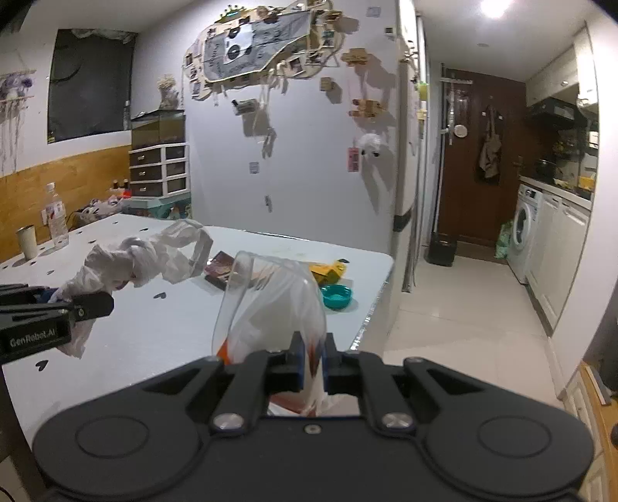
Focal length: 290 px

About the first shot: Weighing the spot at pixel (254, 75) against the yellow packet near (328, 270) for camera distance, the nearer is the yellow packet near (328, 270).
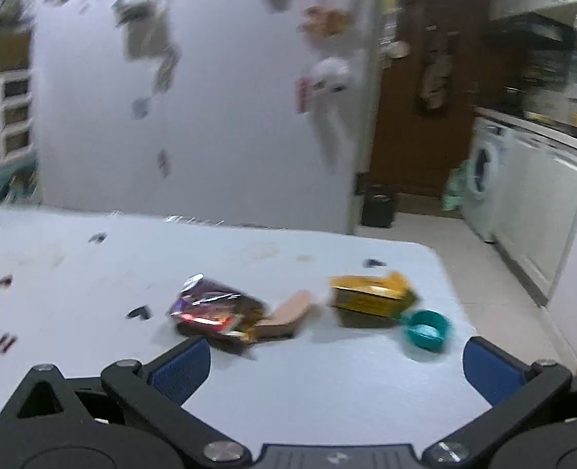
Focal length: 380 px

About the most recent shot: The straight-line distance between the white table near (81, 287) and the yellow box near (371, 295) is 0.36 m.
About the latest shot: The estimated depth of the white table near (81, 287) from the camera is 0.44 m.
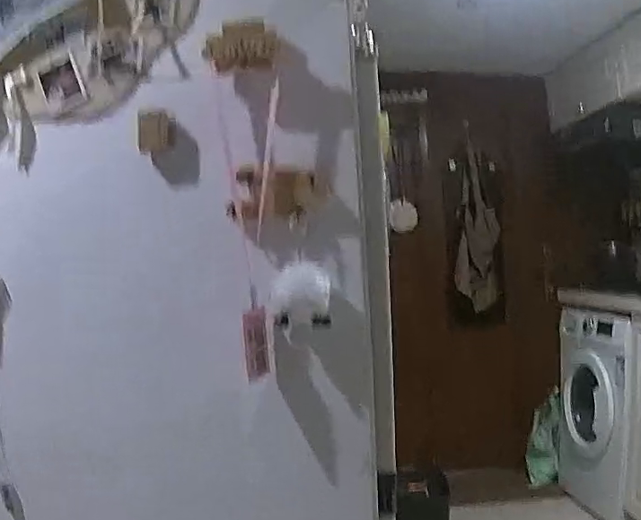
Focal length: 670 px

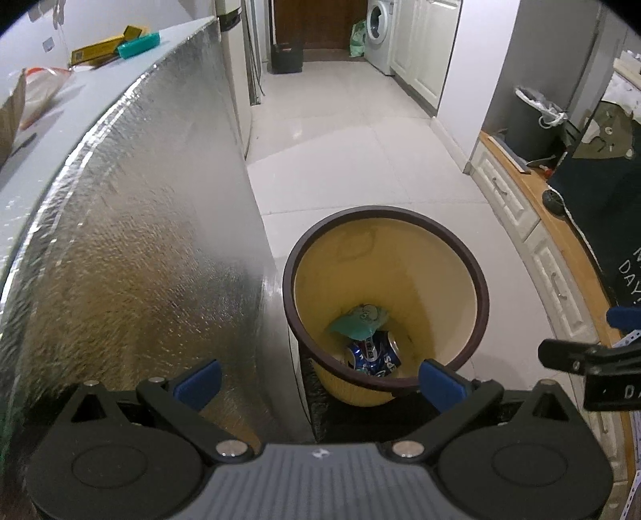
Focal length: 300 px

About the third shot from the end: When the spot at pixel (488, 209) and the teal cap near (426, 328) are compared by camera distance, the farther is the spot at pixel (488, 209).
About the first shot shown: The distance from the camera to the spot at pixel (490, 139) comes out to 2.41 m.
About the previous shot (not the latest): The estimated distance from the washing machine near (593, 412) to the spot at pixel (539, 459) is 0.53 m.
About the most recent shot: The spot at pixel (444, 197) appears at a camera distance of 1.17 m.
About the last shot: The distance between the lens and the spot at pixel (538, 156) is 0.90 m.
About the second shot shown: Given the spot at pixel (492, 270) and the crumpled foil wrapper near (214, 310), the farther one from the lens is the spot at pixel (492, 270).
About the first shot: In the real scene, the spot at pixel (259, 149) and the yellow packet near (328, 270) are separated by 1.01 m, point to point.
